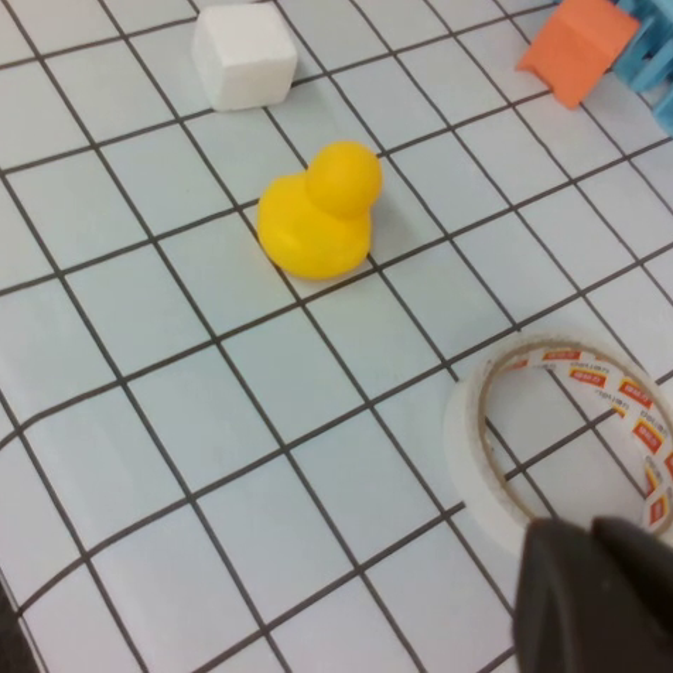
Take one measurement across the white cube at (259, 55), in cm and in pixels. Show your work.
Physical size ≈ 4.6 cm
Endpoints: (194, 59), (297, 54)
Size in pixels = √((297 − 194)² + (59 − 54)²) = 103 px
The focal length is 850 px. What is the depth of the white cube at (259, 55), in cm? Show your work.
Distance = focal length × physical size / size in pixels = 850 × 4.6 / 103 = 38.0 cm
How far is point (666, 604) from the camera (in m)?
0.09
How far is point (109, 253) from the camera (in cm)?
32.8
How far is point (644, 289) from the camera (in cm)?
38.0
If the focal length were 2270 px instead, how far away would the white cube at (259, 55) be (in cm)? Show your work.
Distance = focal length × physical size / size in pixels = 2270 × 4.6 / 103 = 101.4 cm
